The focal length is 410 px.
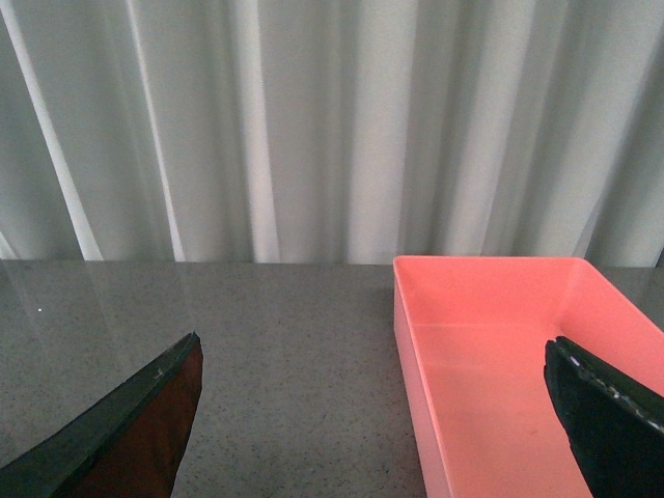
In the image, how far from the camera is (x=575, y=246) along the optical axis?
2.211 ft

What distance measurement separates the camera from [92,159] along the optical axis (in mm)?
633

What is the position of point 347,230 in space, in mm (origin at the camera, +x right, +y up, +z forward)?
(26, 40, 712)

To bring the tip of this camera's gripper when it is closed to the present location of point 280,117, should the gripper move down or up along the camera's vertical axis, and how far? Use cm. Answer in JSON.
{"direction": "up", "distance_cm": 21.7}

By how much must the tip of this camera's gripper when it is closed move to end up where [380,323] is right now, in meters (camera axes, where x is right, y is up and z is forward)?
(0.058, -0.073, 0.469)

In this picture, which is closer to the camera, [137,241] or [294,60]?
[294,60]

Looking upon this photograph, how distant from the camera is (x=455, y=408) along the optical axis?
1.443ft

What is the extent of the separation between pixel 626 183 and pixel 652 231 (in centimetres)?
10.2

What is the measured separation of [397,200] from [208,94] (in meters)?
0.33

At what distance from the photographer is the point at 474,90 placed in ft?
1.90

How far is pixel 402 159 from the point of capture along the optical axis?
621 millimetres

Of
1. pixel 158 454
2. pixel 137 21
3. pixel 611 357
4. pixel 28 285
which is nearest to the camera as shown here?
pixel 158 454

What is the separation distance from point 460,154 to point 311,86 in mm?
245

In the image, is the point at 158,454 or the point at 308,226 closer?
the point at 158,454

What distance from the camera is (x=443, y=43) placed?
0.56m

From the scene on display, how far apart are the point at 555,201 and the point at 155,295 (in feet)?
2.13

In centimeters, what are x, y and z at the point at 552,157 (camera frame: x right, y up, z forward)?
(34.3, 15.1, 63.8)

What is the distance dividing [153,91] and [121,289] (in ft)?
0.99

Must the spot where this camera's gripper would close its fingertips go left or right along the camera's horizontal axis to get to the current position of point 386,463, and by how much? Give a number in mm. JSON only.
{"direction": "right", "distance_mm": 43}

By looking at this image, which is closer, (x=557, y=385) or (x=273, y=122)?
(x=557, y=385)

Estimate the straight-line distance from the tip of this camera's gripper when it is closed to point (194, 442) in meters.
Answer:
0.38

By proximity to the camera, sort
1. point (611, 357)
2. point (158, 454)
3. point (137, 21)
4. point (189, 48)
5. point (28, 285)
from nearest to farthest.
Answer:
point (158, 454), point (611, 357), point (137, 21), point (189, 48), point (28, 285)

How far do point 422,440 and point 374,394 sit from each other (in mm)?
118

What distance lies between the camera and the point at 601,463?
81mm

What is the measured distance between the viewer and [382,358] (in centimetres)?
50.8

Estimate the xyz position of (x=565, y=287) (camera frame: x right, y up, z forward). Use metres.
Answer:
(0.306, -0.045, 0.538)

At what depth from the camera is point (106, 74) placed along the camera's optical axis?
0.59m
